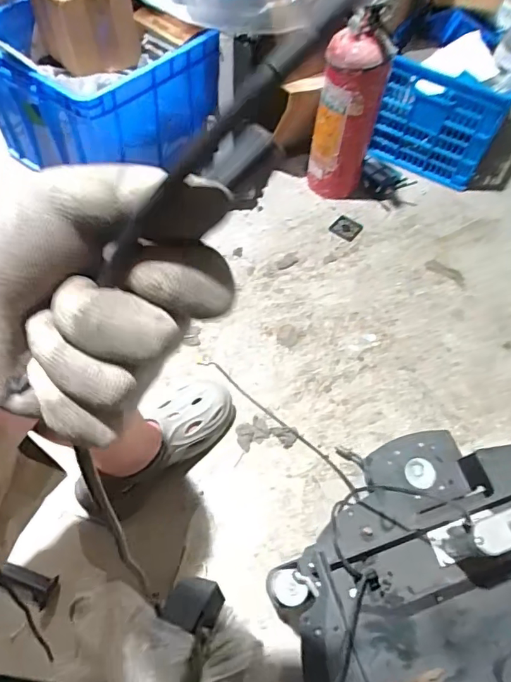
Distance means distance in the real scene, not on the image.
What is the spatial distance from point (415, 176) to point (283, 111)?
400mm

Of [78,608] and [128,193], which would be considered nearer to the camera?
[128,193]

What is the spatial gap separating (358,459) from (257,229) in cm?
60.4

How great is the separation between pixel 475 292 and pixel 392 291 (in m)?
0.188

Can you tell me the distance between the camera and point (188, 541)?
77.6 cm

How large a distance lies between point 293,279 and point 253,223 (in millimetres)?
196

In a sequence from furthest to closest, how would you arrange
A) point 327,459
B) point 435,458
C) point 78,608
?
1. point 327,459
2. point 435,458
3. point 78,608

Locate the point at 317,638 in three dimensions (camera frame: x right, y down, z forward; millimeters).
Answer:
(78, 370, 602)

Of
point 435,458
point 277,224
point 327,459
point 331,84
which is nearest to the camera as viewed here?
point 435,458

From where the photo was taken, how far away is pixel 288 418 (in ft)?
2.961

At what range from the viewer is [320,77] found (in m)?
1.096

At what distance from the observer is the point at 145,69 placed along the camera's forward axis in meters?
1.025

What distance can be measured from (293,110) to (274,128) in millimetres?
78

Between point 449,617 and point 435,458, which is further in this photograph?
point 435,458

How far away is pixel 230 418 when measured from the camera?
871 mm

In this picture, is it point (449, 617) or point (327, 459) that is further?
point (327, 459)

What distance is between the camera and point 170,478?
83.6 cm

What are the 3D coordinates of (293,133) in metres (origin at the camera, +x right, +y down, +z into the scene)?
(0.094, -0.522, 1.213)

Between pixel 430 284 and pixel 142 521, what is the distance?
791 mm

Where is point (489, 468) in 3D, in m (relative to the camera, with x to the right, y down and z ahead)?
(0.339, 0.185, 0.700)

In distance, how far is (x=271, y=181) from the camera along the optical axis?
125.6cm

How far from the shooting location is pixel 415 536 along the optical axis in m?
0.650

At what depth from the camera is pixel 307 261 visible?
112.9 centimetres
